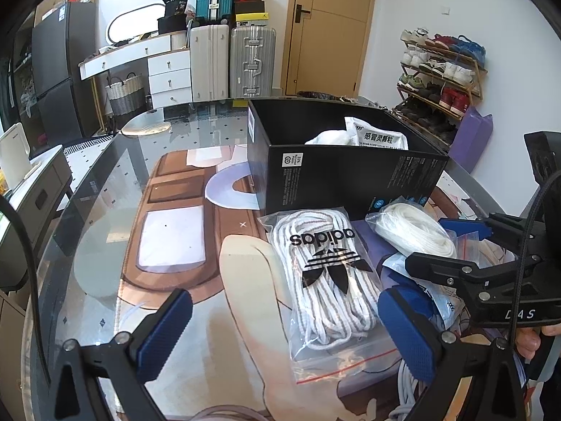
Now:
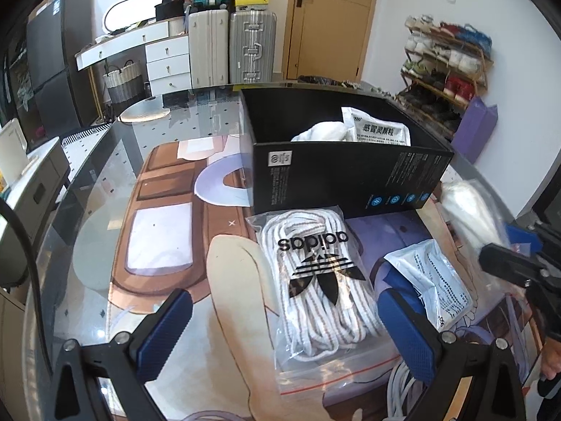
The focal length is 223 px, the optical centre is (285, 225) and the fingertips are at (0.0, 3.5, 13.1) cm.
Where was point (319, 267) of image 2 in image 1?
[329, 260]
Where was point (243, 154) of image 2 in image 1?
[251, 162]
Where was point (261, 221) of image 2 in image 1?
[272, 221]
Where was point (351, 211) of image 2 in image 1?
[355, 213]
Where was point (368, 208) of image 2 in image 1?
[371, 210]
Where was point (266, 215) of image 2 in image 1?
[277, 215]
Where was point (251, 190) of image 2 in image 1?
[262, 192]
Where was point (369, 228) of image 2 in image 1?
[372, 229]
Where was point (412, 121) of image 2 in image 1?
[410, 130]
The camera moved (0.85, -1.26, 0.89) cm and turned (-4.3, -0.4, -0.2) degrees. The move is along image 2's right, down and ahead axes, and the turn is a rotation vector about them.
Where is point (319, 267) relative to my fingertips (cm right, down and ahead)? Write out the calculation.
Match in image 1: (329, 260)
Lens distortion: small
Without the rotation = (329, 260) rotated by (4.3, 0.4, 0.2) degrees = (330, 243)
Shift in y = 243 - 267 = -24 px
Pixels from centre = 243 - 225 = 18 px
Depth = (focal length · move down - pixels from centre · move ahead) / shift = (223 · (-1.26) - 18 · 0.89) / (-24) = (-280.98 - 16.02) / (-24) = -297 / (-24) = 12.4 cm
Right of the camera = (x - centre x) · depth / focal length = (319 - 285) · 12.4 / 223 = 1.9 cm
Down from the camera = (y - centre y) · depth / focal length = (267 - 225) · 12.4 / 223 = 2.3 cm
Offset = (right, down, depth) - fingertips = (1.9, 2.3, 12.4) - (0.0, 3.5, 13.1) = (1.9, -1.2, -0.7) cm
Would the fingertips close on that exact spot? maybe
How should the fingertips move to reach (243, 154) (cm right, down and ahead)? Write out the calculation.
Match in image 1: (251, 162)
Lens distortion: too large to triangulate
Depth by eye ≈ 18.1 cm
Right of the camera ≈ -3.6 cm
Down from the camera ≈ -6.1 cm
Offset = (right, down, depth) - fingertips = (-3.6, -6.1, 18.1) - (0.0, 3.5, 13.1) = (-3.6, -9.6, 5.0) cm
Would the fingertips close on that exact spot? no
